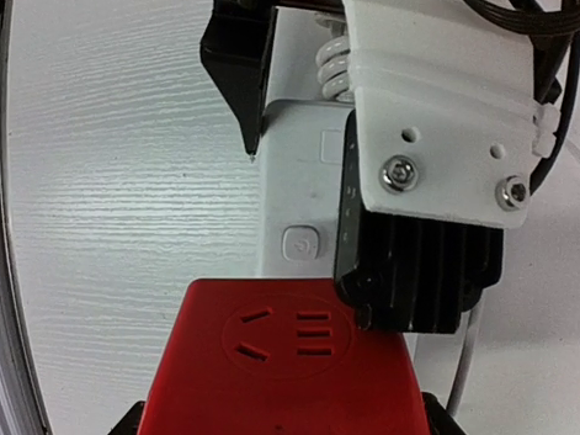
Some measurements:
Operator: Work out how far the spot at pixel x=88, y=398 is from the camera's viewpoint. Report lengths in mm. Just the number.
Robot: 252
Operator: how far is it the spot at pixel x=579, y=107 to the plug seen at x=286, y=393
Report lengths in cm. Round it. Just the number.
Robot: 22
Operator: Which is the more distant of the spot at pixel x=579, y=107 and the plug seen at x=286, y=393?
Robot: spot at pixel x=579, y=107
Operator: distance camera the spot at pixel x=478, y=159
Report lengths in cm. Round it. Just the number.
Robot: 8
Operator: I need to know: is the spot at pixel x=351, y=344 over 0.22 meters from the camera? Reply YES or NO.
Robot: NO
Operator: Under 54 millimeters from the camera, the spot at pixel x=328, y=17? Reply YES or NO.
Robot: NO
